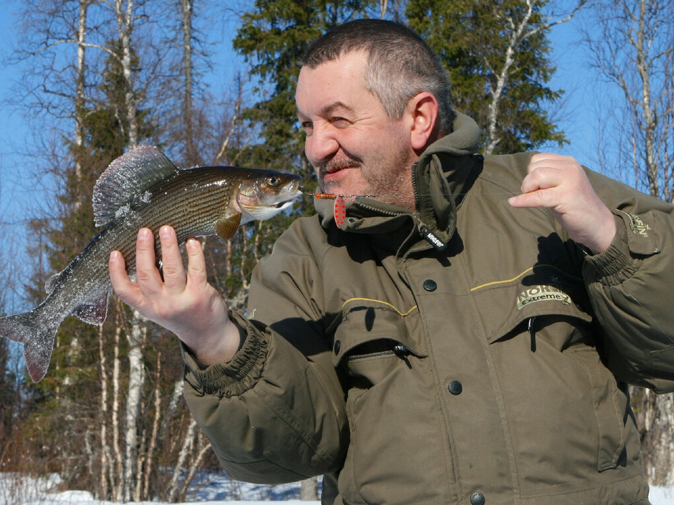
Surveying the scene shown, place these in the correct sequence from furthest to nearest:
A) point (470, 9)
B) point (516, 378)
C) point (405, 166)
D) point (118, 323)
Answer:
1. point (470, 9)
2. point (118, 323)
3. point (405, 166)
4. point (516, 378)

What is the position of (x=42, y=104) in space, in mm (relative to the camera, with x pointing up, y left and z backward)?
(3854, 7662, -18142)

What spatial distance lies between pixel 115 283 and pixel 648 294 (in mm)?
1612

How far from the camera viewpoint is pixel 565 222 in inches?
81.0

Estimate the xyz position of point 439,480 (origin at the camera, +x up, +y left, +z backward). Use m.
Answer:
(-0.69, -0.31, -2.09)

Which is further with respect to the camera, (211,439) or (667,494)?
(667,494)

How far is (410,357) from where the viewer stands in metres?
2.30

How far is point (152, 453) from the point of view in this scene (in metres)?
15.2

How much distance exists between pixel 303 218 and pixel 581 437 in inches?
54.3

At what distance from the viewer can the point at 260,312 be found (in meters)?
2.58

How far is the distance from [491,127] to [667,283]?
15.0 meters

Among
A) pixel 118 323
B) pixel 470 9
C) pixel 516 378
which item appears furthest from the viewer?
pixel 470 9

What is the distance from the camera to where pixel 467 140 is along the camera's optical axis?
2.57 m

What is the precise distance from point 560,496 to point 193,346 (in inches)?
46.7

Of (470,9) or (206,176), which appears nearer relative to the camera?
(206,176)

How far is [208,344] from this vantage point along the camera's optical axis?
2.13m

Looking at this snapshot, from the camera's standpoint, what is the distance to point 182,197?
2221 millimetres

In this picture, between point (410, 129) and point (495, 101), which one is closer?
point (410, 129)

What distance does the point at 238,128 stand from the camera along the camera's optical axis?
16.9m

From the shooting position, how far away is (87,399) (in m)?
16.0

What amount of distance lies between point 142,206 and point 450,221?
1.04 metres

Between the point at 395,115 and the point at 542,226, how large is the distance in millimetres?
705

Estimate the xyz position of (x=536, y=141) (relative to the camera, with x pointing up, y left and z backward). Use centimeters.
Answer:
(290, -521, -1800)
